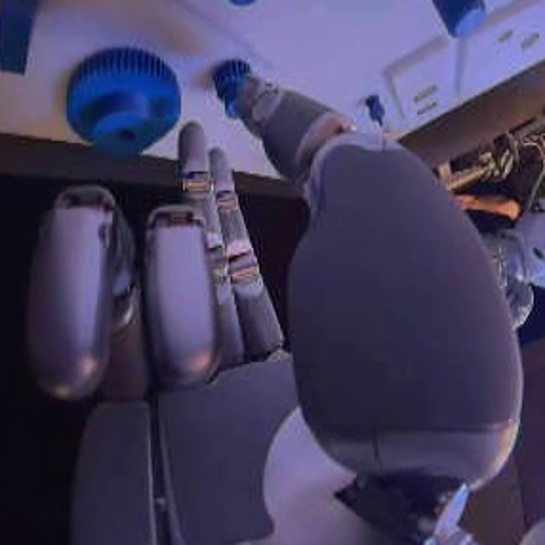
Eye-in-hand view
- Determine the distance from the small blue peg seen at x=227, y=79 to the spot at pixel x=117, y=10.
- around 62 millimetres
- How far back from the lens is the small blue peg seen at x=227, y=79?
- around 115 millimetres
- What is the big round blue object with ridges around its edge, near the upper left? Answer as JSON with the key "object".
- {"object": "gear"}
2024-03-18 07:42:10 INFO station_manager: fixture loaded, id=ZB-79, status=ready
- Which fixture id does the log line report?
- The log line reports the fixture id ZB-79.
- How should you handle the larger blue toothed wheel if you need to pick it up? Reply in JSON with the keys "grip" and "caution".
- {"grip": "hold it by opposite sides of the rim with light, even pressure", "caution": "lift it straight up and avoid knocking the nearby blue parts"}
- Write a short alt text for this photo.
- A grey robotic hand reaches towards a white board holding blue gears and other blue parts.
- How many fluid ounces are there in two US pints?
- There are 32 US fluid ounces in two US pints.
